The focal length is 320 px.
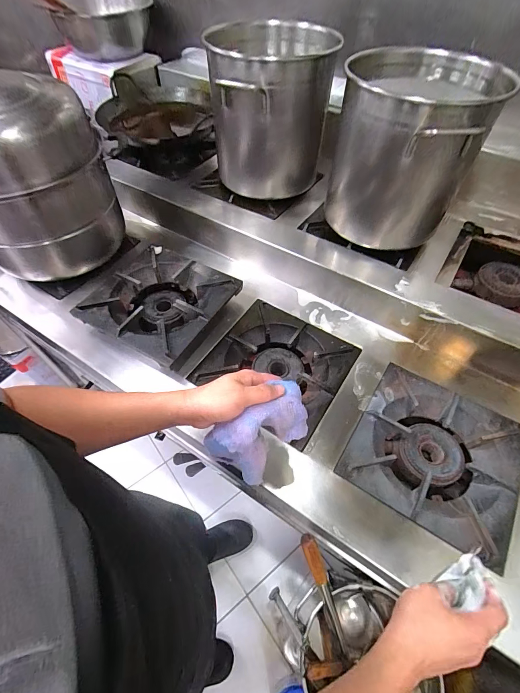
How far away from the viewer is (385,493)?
0.578 metres

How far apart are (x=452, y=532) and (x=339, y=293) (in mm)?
559

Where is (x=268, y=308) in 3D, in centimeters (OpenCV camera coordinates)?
(2.1, -9.8, 85.9)

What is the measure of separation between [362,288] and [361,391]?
0.833 ft

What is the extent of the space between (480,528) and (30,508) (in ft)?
2.128

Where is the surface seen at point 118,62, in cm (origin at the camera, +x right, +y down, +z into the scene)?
(-50.7, -101.0, 119.1)

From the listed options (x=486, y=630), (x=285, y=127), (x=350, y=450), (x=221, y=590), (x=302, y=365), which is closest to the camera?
(x=486, y=630)

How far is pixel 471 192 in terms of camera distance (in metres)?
0.945

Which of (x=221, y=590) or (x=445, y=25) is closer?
(x=445, y=25)

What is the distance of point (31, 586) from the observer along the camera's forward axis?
153mm

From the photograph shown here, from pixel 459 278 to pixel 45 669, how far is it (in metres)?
1.015

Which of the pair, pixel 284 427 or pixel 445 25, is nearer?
pixel 284 427

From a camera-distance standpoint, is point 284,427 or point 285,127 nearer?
point 284,427

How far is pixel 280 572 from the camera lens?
1188mm

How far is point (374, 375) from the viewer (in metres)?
0.729

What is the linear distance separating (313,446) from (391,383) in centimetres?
23.9

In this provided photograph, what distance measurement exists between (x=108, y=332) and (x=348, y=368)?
1.828 feet

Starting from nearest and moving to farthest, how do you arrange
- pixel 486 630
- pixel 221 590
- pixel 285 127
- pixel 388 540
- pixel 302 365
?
pixel 486 630
pixel 388 540
pixel 302 365
pixel 285 127
pixel 221 590

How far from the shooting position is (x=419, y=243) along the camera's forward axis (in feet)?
2.605

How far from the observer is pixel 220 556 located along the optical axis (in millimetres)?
1200

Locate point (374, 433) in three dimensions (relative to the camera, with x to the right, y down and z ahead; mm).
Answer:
(233, 180, 644)

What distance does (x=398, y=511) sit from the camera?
1.833ft

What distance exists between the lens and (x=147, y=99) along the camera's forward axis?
1.221 meters
